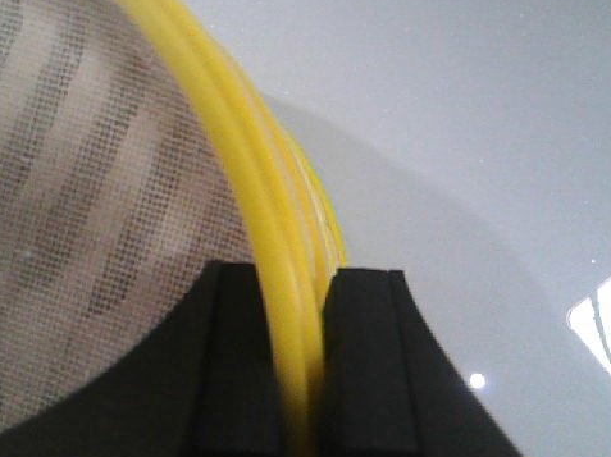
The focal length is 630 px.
How far back from the lens is the point at (x=117, y=59) (centimetres)? Tell me briefly. Answer: The point at (x=117, y=59) sits about 14.2 centimeters away.
From where the camera sits, does the point at (x=496, y=442) lie nearer than the point at (x=282, y=141)? Answer: Yes
which one closer to camera, the point at (x=240, y=77) or the point at (x=206, y=225)? Tell me briefly. Answer: The point at (x=240, y=77), by the look of it.
Work out how far the point at (x=441, y=206) is from the camera's viewpoint. [centimetres] Tell me briefly. Answer: Approximately 23.1 centimeters.
